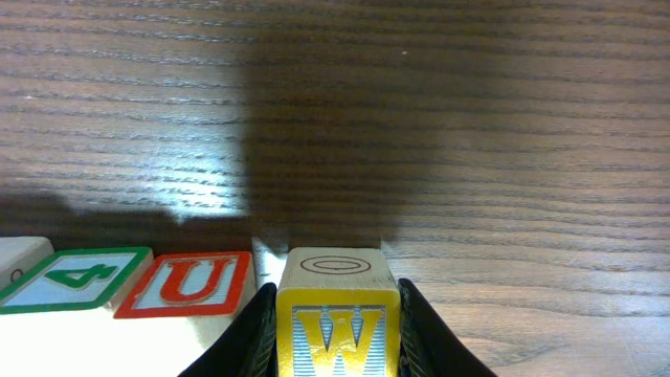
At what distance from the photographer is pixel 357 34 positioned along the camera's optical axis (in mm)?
89

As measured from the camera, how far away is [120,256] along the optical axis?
3.96 inches

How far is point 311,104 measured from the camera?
0.095m

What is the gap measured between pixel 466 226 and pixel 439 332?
0.052 metres

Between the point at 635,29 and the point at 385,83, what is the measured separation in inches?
2.78

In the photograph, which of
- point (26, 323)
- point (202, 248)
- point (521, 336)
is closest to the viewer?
point (26, 323)

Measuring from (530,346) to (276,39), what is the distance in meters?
0.142

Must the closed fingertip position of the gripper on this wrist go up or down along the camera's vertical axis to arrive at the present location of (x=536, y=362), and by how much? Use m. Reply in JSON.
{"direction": "down", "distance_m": 0.035}

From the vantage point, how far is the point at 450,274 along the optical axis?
117mm

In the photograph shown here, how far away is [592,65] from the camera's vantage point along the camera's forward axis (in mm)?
96

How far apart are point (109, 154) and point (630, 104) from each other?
15.3 centimetres

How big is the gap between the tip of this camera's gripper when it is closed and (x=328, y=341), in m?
0.011

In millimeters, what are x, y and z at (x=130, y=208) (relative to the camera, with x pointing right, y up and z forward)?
(-61, -7, 102)

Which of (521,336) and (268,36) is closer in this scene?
(268,36)

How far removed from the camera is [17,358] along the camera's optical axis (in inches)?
3.22

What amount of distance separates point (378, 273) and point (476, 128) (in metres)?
0.051

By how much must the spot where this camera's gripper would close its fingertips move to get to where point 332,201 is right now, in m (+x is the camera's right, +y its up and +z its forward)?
(0.000, 0.030, 0.010)

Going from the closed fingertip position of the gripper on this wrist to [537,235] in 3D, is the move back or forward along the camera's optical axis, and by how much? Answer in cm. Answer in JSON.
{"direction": "forward", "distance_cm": 1.9}

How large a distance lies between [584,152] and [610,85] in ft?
0.066

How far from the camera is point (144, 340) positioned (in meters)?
0.082

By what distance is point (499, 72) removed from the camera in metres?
0.095

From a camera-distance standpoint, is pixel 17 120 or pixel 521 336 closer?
pixel 17 120

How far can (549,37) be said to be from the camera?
9.3 cm

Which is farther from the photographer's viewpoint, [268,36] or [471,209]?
[471,209]

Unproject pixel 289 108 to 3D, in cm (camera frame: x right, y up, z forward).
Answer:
(-1.2, 2.2, 9.5)

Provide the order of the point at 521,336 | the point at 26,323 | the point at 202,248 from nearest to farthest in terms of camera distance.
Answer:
the point at 26,323 < the point at 202,248 < the point at 521,336

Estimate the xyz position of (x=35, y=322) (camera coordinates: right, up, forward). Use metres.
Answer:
(-0.069, -0.032, 0.079)
